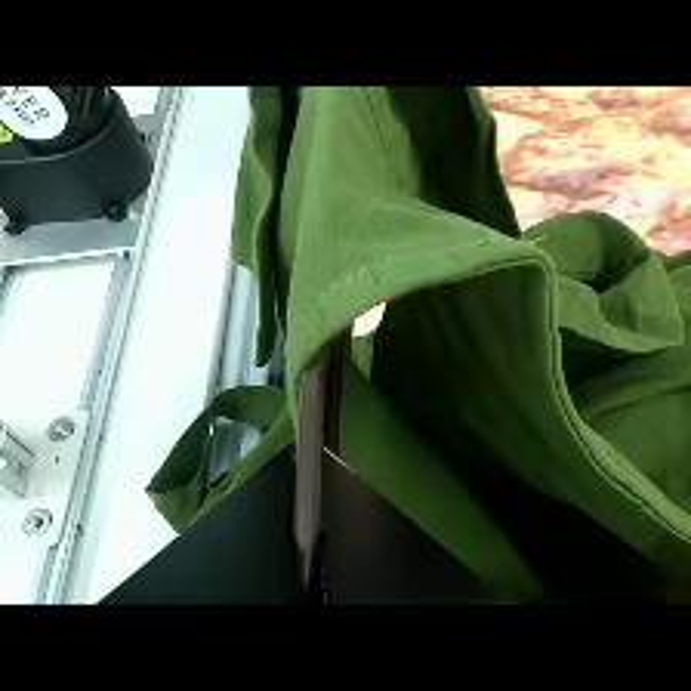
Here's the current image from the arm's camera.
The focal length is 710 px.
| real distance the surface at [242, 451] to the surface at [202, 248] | 214 mm |
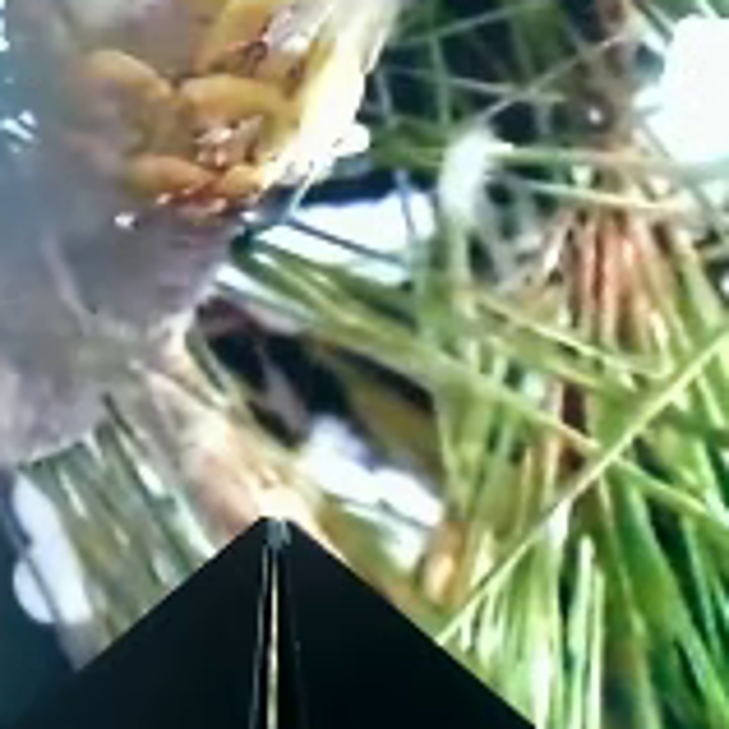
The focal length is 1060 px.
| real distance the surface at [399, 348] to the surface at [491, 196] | 64 mm |
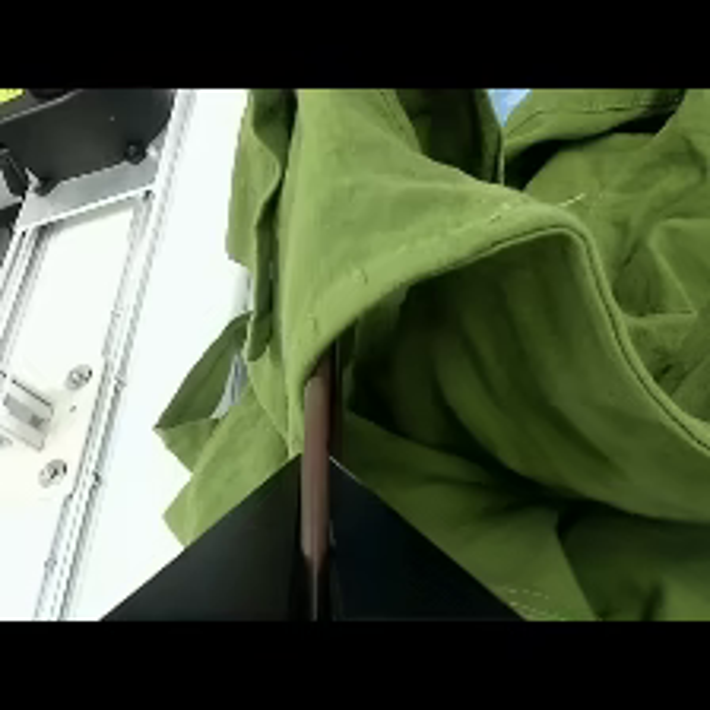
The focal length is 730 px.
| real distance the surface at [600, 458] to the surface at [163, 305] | 395 mm |
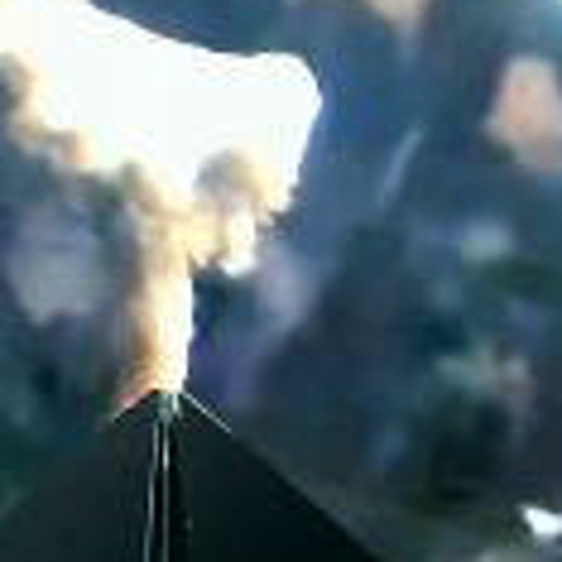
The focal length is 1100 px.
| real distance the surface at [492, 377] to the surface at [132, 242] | 137 mm |
